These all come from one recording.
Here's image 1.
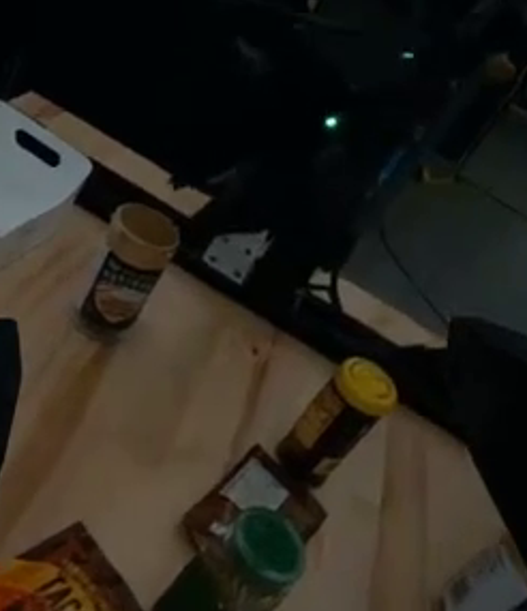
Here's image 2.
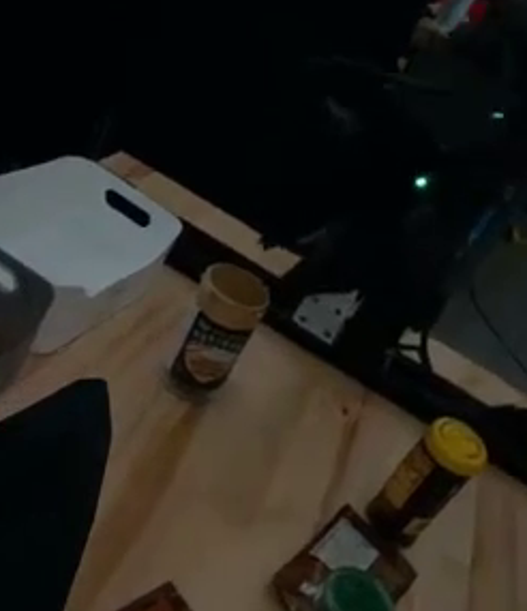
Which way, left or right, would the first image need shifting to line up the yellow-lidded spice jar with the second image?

Right.

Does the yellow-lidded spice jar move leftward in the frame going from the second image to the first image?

Yes.

